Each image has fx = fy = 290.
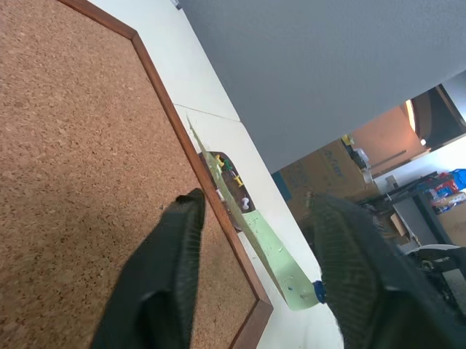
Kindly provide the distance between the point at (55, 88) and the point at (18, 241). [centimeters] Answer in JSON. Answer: {"value_cm": 9.1}
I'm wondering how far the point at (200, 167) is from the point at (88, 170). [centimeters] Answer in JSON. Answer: {"value_cm": 12.4}
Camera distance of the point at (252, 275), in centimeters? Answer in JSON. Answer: {"value_cm": 25.0}
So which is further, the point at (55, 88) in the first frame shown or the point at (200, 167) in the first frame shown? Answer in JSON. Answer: {"value": "point at (200, 167) in the first frame shown"}
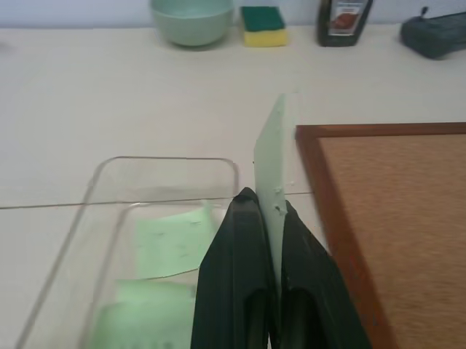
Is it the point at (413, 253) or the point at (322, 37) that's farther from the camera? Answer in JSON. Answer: {"value": "point at (322, 37)"}
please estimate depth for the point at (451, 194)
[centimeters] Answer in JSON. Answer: {"value_cm": 24.6}
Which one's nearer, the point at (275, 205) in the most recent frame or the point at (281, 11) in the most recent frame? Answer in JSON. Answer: {"value": "point at (275, 205) in the most recent frame"}
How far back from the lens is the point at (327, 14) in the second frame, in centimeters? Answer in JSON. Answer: {"value_cm": 43.9}
